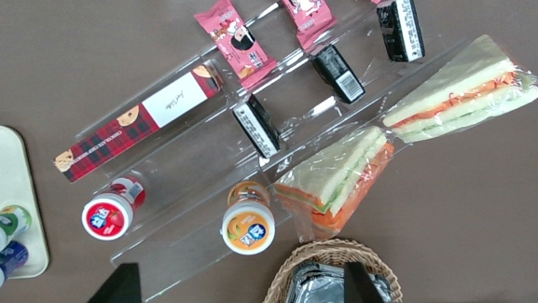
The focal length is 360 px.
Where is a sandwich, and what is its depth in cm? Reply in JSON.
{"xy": [480, 86], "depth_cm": 34.1}
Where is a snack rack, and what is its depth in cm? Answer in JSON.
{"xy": [173, 240], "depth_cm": 61.7}
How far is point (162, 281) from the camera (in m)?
0.634
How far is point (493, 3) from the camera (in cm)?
55.0
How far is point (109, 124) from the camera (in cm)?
45.5
